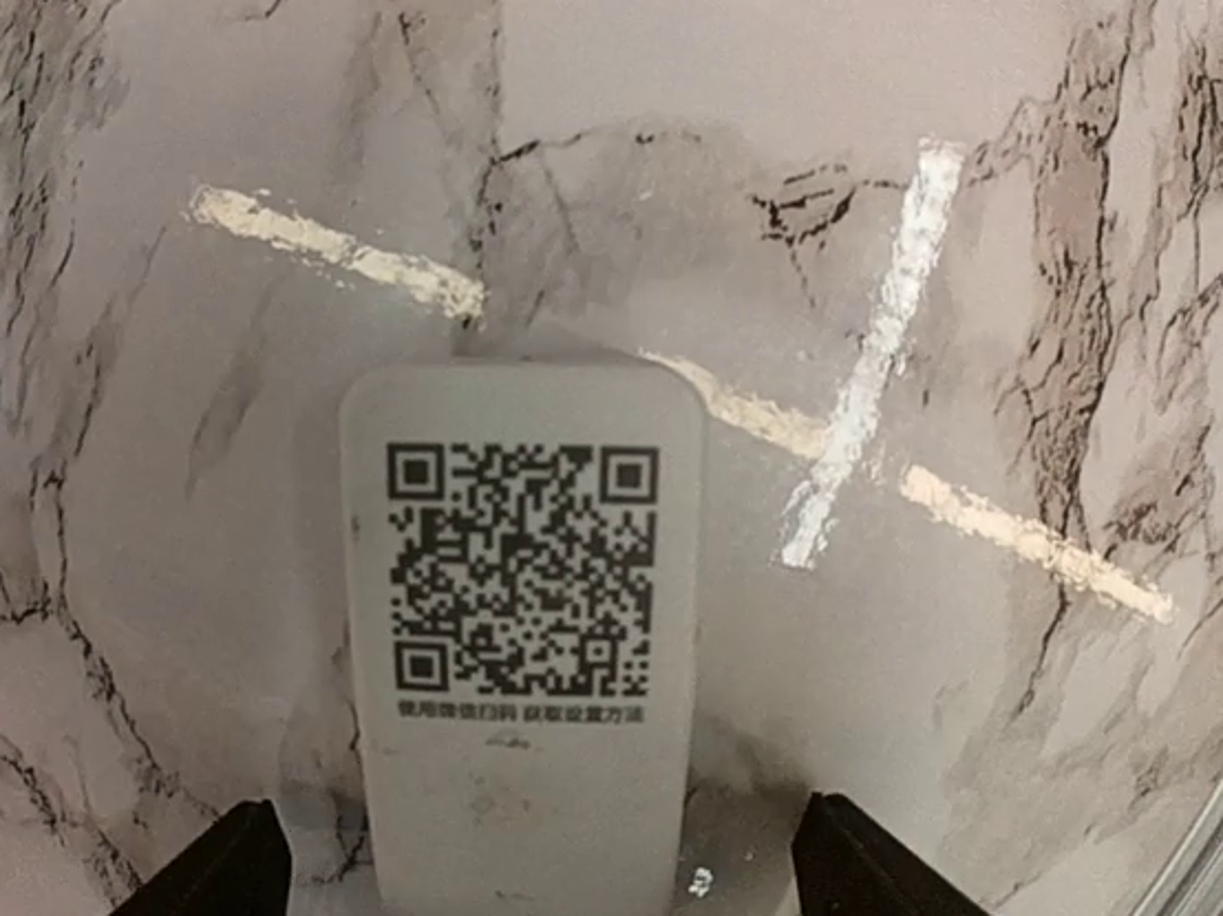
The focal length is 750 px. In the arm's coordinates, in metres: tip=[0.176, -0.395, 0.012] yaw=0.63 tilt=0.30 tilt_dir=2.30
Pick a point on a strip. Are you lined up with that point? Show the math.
Strip: at (939, 168)
Where the gripper would land: (540, 846)
Error right in the picture: about 0.053 m
Error up in the picture: about 0.090 m
Picture right, in the arm's axes = (cos(yaw), sin(yaw)) = (cos(0.63), sin(0.63)) = (0.808, 0.589)
Picture up, in the arm's axes = (-sin(yaw), cos(yaw)) = (-0.589, 0.808)
Move = error right * picture right + error up * picture up = 0.053 * (0.808, 0.589) + 0.090 * (-0.589, 0.808) = (-0.010, 0.104) m
Goal = tip + move = (0.176, -0.395) + (-0.010, 0.104) = (0.166, -0.291) m
Length of the move = sqrt((-0.010)^2 + 0.104^2) = 0.104 m
Lined up (within 0.02 m)? 0.104 >= 0.02, so no
